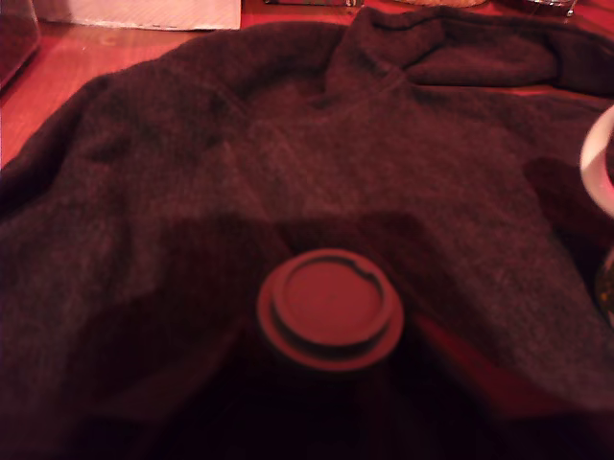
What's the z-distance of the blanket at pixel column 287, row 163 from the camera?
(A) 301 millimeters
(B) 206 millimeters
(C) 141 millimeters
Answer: B
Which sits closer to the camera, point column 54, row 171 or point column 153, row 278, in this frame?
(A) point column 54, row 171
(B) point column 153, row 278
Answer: B
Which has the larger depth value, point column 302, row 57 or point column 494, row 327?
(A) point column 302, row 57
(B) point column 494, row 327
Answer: A
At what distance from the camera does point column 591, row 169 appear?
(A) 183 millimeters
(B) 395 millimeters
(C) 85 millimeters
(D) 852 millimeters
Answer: A
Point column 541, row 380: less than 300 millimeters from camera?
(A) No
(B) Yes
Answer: B
